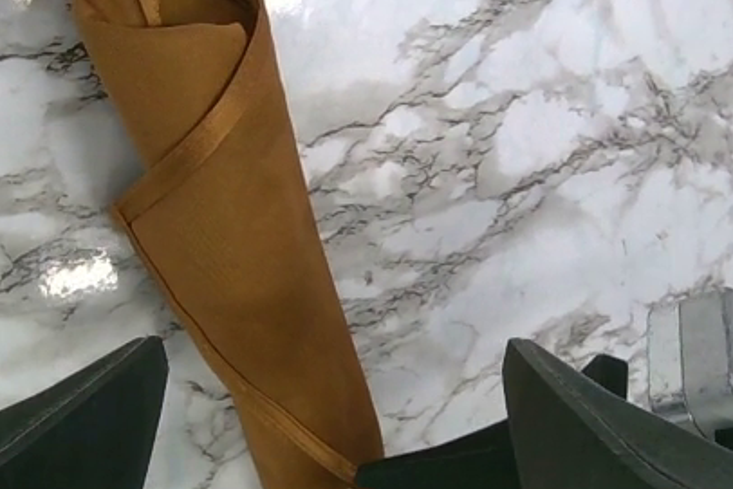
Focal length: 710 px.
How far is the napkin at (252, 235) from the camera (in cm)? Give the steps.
Real size ≈ 6.1 cm
Edge pixels: (147, 264), (312, 220)
Size in pixels = √((312 - 147)² + (264 - 220)²) = 171 px
Distance from the camera = focal length · real size / size in pixels = 710 · 6.1 / 171 = 25.3 cm
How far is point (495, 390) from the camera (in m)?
0.412
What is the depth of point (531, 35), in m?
0.345
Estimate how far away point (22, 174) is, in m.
0.229
